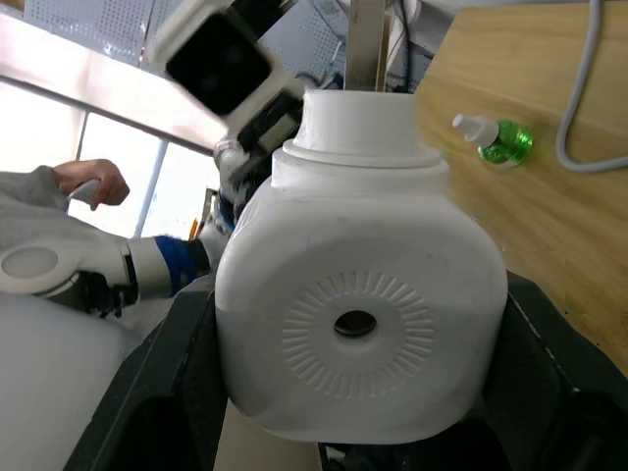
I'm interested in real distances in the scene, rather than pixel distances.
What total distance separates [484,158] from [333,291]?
0.365 m

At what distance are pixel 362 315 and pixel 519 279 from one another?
35 mm

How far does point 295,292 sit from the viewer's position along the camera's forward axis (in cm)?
7.2

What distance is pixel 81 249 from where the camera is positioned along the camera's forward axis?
29.8 centimetres

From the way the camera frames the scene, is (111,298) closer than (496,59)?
Yes

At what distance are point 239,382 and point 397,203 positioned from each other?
0.048 m

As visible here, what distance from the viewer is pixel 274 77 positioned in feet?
0.643

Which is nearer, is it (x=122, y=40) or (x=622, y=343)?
(x=622, y=343)

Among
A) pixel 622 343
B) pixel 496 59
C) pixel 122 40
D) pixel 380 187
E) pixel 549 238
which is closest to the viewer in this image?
pixel 380 187

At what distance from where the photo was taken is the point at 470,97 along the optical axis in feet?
1.536

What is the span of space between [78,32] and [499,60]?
3.808 ft

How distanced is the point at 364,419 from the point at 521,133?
1.186 ft

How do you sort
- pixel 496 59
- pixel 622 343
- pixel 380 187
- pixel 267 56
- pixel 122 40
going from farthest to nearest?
1. pixel 122 40
2. pixel 496 59
3. pixel 622 343
4. pixel 267 56
5. pixel 380 187

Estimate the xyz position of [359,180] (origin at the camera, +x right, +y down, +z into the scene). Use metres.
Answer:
(0.008, -0.010, 0.069)

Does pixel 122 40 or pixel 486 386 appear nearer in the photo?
pixel 486 386

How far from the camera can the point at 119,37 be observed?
111.7cm

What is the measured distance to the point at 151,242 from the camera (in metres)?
0.334

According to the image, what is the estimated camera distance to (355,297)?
7.3 centimetres

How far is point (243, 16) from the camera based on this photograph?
180 mm

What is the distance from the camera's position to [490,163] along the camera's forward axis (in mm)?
405

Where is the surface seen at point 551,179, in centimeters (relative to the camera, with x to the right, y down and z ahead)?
(20.9, -4.9, 33.2)

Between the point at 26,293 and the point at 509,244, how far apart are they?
1.284 ft

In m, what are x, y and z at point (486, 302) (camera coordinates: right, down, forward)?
(0.033, 0.013, 0.072)
